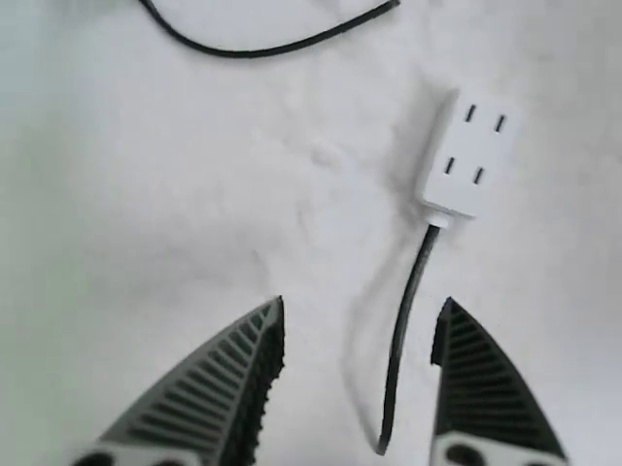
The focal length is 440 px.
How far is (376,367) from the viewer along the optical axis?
22.1 centimetres

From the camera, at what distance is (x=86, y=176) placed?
8.81 inches

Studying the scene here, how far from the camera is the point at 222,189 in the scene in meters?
0.22

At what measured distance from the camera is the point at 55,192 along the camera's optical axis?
22.7 cm

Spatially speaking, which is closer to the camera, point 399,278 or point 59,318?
point 399,278

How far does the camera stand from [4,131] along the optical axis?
0.739 ft

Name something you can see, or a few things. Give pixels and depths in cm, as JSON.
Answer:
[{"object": "socket", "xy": [468, 156], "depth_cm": 19.3}]

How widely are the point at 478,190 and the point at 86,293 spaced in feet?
0.67

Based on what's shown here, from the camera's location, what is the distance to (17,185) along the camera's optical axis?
0.23m

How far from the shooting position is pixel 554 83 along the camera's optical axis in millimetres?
191

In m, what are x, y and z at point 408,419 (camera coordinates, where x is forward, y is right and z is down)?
(0.223, 0.049, 0.094)

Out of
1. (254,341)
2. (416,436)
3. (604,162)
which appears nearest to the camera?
(254,341)

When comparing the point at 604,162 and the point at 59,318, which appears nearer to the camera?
the point at 604,162

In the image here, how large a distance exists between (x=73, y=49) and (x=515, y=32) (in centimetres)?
20.5

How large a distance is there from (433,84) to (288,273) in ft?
0.36

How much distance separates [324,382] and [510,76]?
16.9 centimetres

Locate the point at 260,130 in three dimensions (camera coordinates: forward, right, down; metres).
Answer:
(0.209, -0.024, -0.049)

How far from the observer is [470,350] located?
103 millimetres
